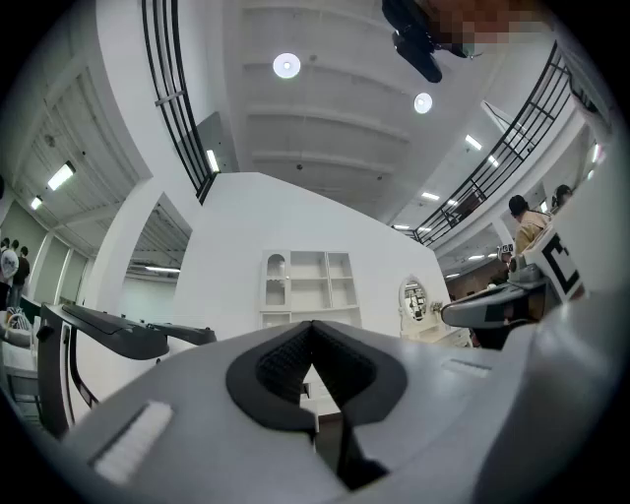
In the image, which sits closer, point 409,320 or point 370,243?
point 409,320

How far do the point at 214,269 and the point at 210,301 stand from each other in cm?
39.4

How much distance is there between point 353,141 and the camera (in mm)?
4263

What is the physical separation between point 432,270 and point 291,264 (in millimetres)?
2399

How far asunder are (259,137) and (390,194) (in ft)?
18.15

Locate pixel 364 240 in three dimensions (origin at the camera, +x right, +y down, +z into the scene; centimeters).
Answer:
(79.2, -15.2, 219.2)

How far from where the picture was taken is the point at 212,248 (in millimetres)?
1723

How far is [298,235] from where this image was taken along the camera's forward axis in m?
2.02

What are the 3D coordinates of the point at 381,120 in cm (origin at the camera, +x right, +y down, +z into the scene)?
(219.5, -416.7, 359.2)

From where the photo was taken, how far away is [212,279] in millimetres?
1551

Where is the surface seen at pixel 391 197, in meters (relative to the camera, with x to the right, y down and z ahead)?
(3.426, -2.330, 5.845)

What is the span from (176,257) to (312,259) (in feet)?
10.73

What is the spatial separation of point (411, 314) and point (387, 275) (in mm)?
662

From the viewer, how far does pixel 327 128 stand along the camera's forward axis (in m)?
3.91

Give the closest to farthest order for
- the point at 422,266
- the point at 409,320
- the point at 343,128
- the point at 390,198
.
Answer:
1. the point at 409,320
2. the point at 422,266
3. the point at 343,128
4. the point at 390,198

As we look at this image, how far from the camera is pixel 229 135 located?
2.90 metres

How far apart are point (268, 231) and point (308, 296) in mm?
1018

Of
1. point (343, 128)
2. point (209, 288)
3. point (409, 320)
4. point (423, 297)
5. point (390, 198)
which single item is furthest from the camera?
point (390, 198)

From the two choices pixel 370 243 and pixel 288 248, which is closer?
pixel 288 248

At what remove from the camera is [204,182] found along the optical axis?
2208 mm

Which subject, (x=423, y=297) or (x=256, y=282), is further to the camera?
(x=423, y=297)

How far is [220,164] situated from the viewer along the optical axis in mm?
3769

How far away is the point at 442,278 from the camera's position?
214.6cm
